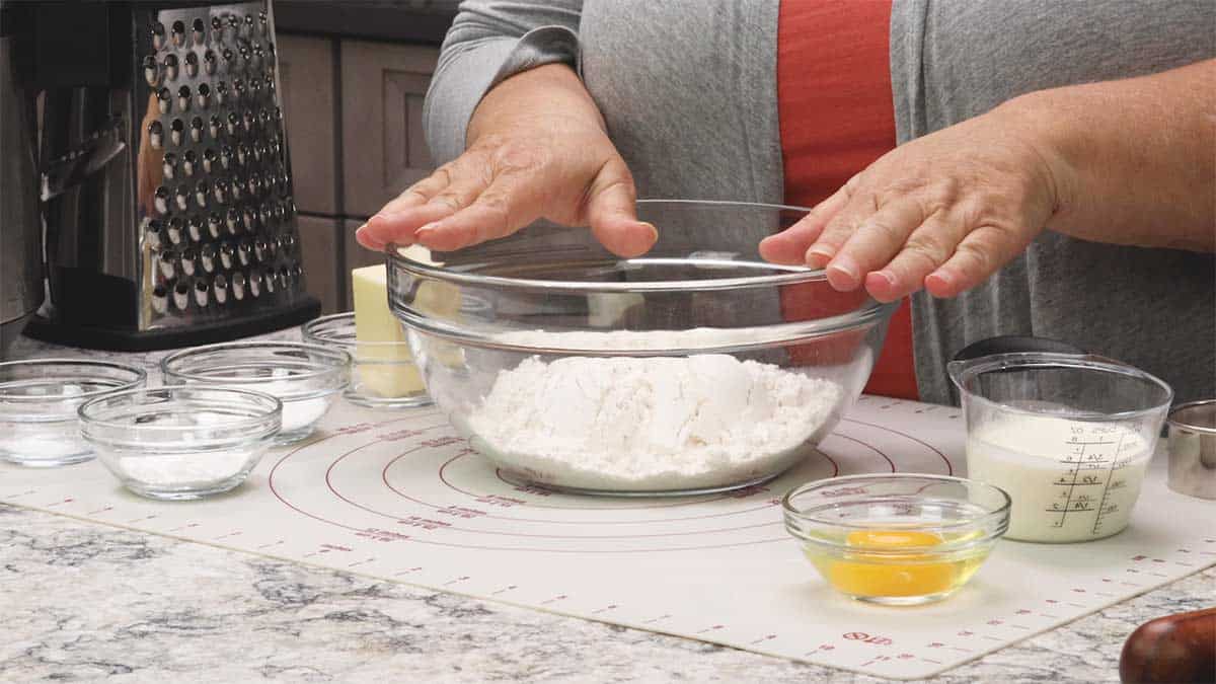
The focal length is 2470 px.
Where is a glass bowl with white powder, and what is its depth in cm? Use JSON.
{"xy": [639, 355], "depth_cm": 116.1}
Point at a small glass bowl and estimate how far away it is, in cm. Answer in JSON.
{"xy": [896, 533], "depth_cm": 102.5}
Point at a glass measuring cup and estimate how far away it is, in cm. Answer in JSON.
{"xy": [1062, 438], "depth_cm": 110.5}
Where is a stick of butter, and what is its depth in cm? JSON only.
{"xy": [385, 327], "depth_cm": 137.2}
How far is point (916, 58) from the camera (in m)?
1.36
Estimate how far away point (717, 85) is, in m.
1.46
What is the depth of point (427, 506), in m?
1.17
